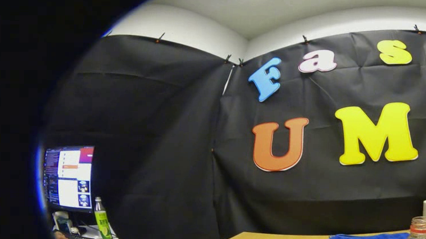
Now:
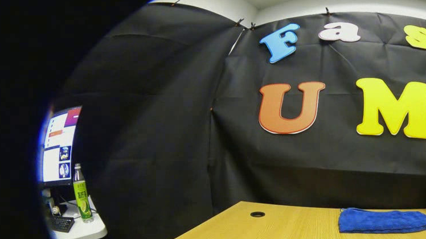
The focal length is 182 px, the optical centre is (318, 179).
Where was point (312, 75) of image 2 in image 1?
[296, 111]
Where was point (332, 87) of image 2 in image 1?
[314, 121]
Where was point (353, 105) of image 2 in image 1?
[334, 137]
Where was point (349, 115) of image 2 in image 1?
[332, 147]
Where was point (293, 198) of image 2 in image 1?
[289, 228]
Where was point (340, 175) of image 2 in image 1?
[328, 204]
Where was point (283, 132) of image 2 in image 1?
[275, 170]
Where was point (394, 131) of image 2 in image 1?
[375, 158]
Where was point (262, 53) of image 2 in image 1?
[252, 92]
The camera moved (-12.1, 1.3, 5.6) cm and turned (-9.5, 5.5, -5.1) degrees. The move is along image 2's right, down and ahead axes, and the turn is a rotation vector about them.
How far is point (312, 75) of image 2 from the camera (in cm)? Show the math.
Match in image 1: (296, 111)
Lens distortion: too large to triangulate
Estimated depth ~ 71.9 cm
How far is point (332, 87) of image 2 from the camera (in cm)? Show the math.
Match in image 1: (314, 121)
Lens distortion: too large to triangulate
Estimated depth ~ 70.2 cm
